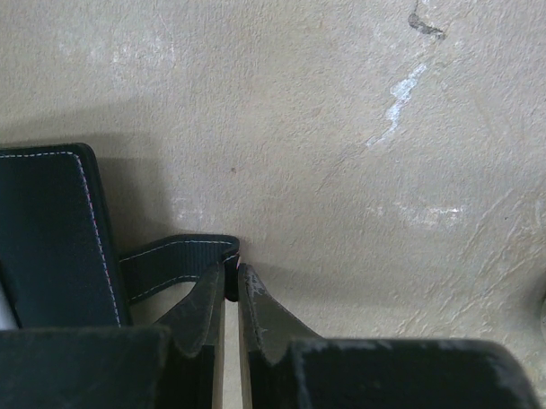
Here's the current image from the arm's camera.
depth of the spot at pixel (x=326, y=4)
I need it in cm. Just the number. 12.3
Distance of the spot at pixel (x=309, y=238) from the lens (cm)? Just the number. 15.0
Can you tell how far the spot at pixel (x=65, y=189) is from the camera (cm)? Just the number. 12.3
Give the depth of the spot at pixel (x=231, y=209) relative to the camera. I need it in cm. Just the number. 14.7
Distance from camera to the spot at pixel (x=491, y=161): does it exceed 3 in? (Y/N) Y.
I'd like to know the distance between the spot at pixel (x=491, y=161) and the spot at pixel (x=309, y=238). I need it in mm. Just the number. 67
